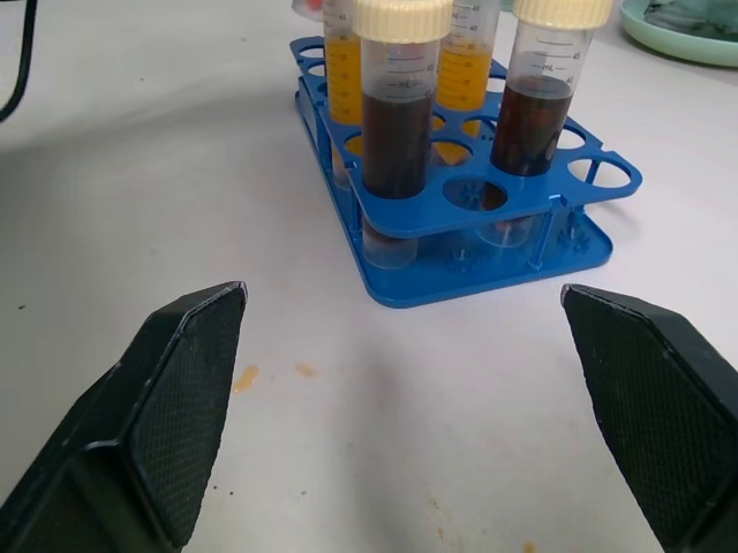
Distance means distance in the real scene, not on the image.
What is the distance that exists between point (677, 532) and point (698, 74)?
487 millimetres

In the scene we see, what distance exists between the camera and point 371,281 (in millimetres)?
211

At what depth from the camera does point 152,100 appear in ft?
1.232

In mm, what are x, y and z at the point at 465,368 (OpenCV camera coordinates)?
(42, 37, 185)

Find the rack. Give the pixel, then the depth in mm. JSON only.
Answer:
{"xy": [461, 282], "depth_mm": 210}

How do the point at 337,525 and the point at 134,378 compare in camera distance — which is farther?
the point at 337,525

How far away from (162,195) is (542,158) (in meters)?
0.218

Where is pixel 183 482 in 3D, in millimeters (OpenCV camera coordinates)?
(-27, 31, 68)

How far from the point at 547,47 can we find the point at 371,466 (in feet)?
0.538

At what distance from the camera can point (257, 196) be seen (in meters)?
0.276

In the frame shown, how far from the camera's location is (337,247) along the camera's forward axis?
0.242 m

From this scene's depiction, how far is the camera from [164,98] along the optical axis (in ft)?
1.242

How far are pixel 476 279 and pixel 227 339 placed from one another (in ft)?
0.479

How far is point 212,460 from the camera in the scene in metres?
0.080

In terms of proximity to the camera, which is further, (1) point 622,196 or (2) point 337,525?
(1) point 622,196

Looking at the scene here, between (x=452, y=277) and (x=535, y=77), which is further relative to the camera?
(x=452, y=277)

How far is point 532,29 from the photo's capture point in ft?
0.540

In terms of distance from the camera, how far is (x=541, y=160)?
19.6 centimetres
